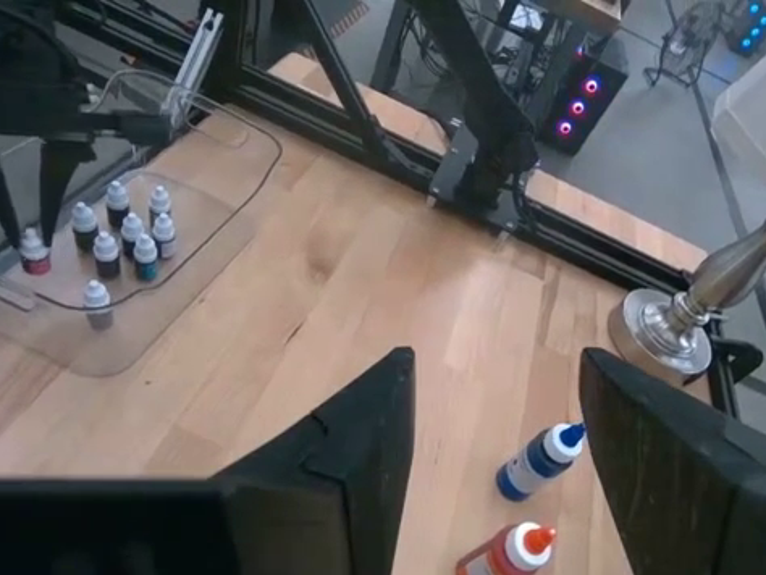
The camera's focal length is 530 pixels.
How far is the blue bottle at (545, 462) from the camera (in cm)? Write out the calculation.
Actual size ≈ 3.2 cm
Edges: (529, 444), (557, 475)
Apparent size = √((557 − 529)² + (475 − 444)²) = 42 px
Distance = focal length × actual size / apparent size = 530 × 3.2 / 42 = 40.4 cm
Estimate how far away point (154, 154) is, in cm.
57.3
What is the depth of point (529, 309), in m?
0.632
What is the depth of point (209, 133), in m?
0.629
